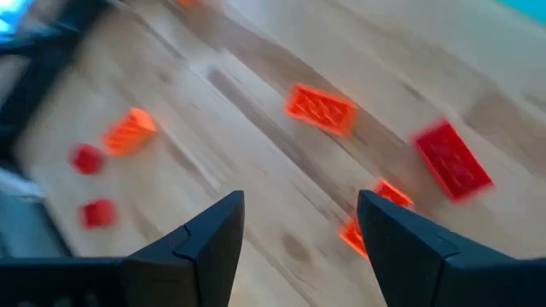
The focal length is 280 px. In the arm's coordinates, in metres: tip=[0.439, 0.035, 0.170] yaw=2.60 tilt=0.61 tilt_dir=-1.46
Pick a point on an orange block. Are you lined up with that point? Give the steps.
Orange block: pixel (322, 110)
Going straight down, the gripper lands at: (359, 191)
Offset right in the image ≈ -0.030 m
Offset up in the image ≈ 0.080 m
Image right, in the arm's axes = (cos(yaw), sin(yaw)) = (cos(2.60), sin(2.60)) = (-0.857, 0.516)
Image up, in the arm's axes = (-sin(yaw), cos(yaw)) = (-0.516, -0.857)
Move = offset right × image right + offset up × image up = -0.030 × (-0.857, 0.516) + 0.080 × (-0.516, -0.857) = (-0.016, -0.084) m
Target = tip + move = (0.439, 0.035) + (-0.016, -0.084) = (0.423, -0.049) m
Distance to move = √((-0.016)² + (-0.084)²) = 0.086 m
Lined up (within 0.02 m)? 0.086 ≥ 0.02, so no
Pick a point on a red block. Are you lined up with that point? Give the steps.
Red block: pixel (457, 170)
Going straight down, the gripper lands at: (359, 191)
Offset right in the image ≈ 0.080 m
Offset up in the image ≈ 0.018 m
Image right, in the arm's axes = (cos(yaw), sin(yaw)) = (cos(2.60), sin(2.60)) = (-0.857, 0.516)
Image up, in the arm's axes = (-sin(yaw), cos(yaw)) = (-0.516, -0.857)
Move = offset right × image right + offset up × image up = 0.080 × (-0.857, 0.516) + 0.018 × (-0.516, -0.857) = (-0.078, 0.026) m
Target = tip + move = (0.439, 0.035) + (-0.078, 0.026) = (0.361, 0.061) m
Distance to move = √((-0.078)² + 0.026²) = 0.082 m
Lined up (within 0.02 m)? 0.082 ≥ 0.02, so no
